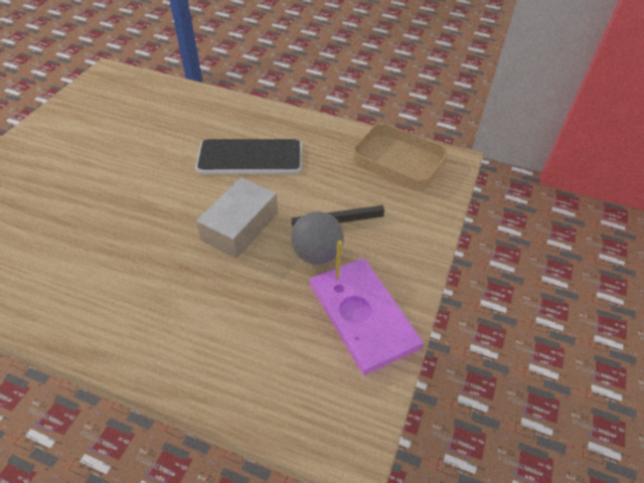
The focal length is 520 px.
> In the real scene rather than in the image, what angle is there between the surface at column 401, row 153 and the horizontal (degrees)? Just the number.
0
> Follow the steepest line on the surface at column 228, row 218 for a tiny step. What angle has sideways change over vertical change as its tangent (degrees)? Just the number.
90
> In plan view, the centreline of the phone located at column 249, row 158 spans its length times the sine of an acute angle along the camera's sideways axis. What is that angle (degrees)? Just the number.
88
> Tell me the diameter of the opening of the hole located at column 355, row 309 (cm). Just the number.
3.8
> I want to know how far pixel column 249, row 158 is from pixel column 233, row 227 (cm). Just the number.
17.3
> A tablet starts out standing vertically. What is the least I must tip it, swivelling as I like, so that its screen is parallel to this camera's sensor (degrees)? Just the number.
49
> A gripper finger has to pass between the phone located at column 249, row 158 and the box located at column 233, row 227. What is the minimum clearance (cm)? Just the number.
4.9
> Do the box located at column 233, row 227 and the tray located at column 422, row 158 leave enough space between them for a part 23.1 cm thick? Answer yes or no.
no
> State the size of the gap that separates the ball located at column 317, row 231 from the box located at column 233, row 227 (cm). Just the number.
5.2
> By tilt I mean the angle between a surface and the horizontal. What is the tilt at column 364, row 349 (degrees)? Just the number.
0
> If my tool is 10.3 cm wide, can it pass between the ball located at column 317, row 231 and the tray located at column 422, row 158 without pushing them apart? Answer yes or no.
yes
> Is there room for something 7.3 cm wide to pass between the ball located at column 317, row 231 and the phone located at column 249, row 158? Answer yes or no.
yes
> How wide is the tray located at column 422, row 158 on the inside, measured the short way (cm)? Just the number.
8.9
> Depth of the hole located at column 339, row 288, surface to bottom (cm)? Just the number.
0.6
